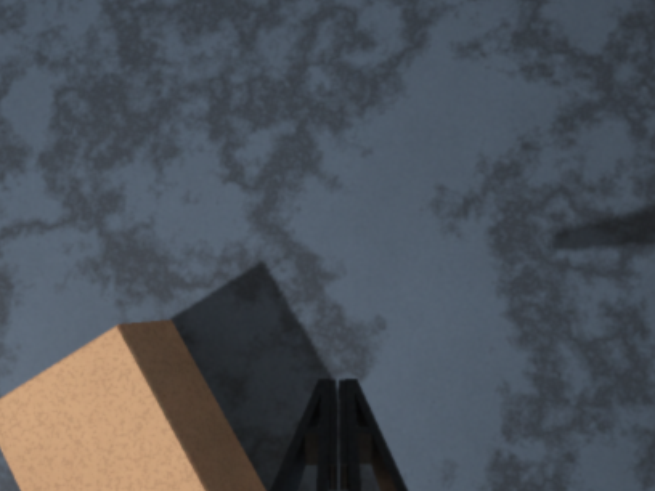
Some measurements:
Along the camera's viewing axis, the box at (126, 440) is 19.3 cm out.
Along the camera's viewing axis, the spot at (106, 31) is 26.8 cm out.
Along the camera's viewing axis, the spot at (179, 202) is 25.4 cm out.
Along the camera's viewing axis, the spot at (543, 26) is 24.5 cm out.
